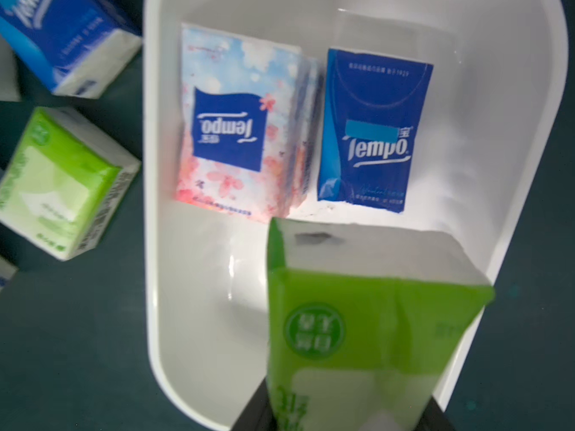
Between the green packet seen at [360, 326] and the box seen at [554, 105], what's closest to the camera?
the green packet

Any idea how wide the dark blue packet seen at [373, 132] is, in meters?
0.045 m

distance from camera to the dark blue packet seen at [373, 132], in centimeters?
14.0 cm

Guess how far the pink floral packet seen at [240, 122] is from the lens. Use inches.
5.1 in

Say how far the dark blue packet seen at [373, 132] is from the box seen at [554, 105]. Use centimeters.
7.3 cm

